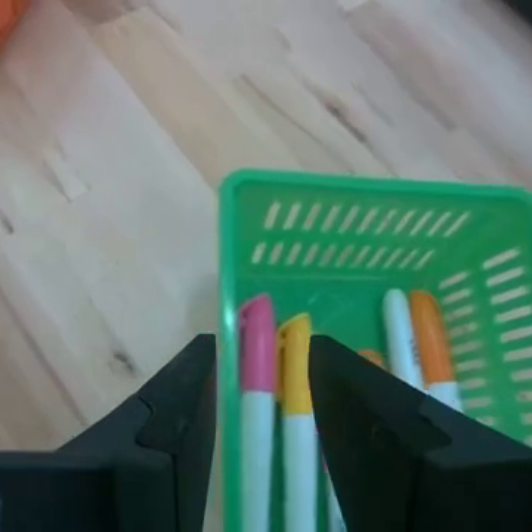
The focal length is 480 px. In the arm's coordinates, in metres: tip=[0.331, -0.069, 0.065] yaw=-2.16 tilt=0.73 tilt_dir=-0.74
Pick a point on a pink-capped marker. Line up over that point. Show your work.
Pink-capped marker: pixel (256, 315)
Spot straight below the gripper: (217, 389)
Error right in the picture ≈ 0.010 m
Error up in the picture ≈ 0.022 m
Picture right, in the arm's axes = (cos(yaw), sin(yaw)) = (cos(-2.16), sin(-2.16)) = (-0.556, -0.831)
Picture up, in the arm's axes = (-sin(yaw), cos(yaw)) = (0.831, -0.556)
Move = error right × picture right + error up × picture up = 0.010 × (-0.556, -0.831) + 0.022 × (0.831, -0.556) = (0.013, -0.021) m
New position = tip + move = (0.331, -0.069) + (0.013, -0.021) = (0.344, -0.090) m
Length of the move = √(0.013² + (-0.021)²) = 0.025 m
Lined up before the move (within 0.02 m)? 0.025 ≥ 0.02, so no
